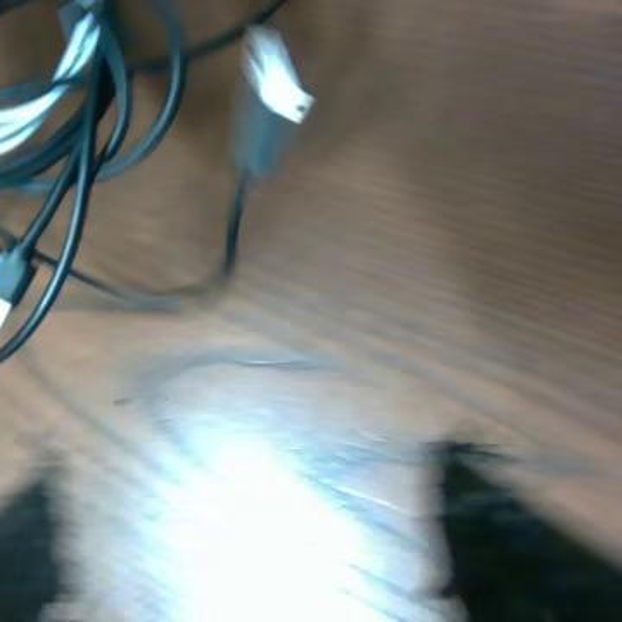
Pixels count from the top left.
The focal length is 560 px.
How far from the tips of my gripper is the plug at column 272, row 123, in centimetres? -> approximately 21.8 centimetres
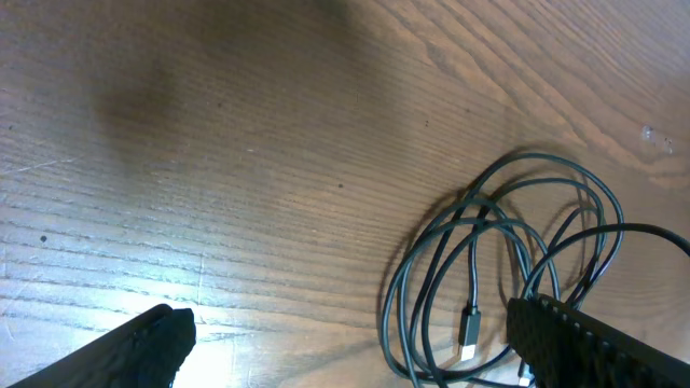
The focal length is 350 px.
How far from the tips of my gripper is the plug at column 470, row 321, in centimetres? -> approximately 21.0 centimetres
